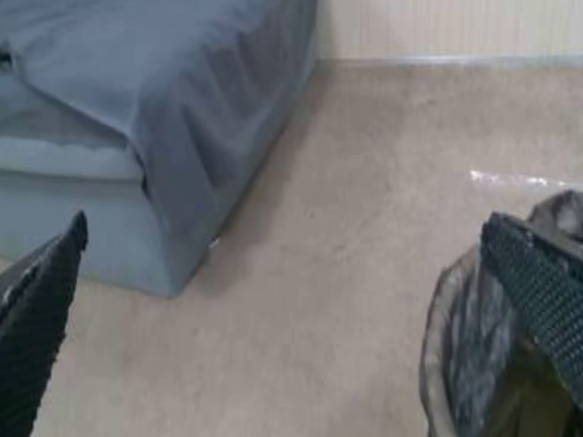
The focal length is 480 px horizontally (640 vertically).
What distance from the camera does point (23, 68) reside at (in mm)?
667

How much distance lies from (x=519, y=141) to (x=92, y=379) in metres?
0.83

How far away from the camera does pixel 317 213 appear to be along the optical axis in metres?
0.90

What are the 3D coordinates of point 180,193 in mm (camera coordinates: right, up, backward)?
(-155, 24, -660)

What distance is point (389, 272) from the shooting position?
77.3cm

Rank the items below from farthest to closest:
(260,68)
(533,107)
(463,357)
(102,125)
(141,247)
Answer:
(533,107) → (260,68) → (141,247) → (102,125) → (463,357)

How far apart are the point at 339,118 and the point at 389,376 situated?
0.59 m

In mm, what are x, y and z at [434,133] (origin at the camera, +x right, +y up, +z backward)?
(291, 131, -1039)

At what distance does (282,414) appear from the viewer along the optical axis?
618mm

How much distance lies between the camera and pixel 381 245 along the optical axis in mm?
820

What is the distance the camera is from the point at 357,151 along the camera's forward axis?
102.8 centimetres

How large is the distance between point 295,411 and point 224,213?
1.114ft

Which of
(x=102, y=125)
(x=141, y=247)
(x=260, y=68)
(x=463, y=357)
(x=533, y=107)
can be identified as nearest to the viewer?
(x=463, y=357)

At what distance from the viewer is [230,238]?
0.88m

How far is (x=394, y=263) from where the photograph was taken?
2.579 ft

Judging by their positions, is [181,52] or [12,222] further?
[12,222]

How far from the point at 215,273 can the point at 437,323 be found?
0.56m

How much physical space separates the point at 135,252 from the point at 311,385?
313 mm

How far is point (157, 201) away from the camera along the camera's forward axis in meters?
0.63

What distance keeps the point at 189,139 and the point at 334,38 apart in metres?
0.78

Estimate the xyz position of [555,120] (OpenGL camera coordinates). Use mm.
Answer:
(519, 145, -1014)

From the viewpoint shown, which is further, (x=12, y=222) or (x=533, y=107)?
(x=533, y=107)

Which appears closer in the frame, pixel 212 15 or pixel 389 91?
pixel 212 15
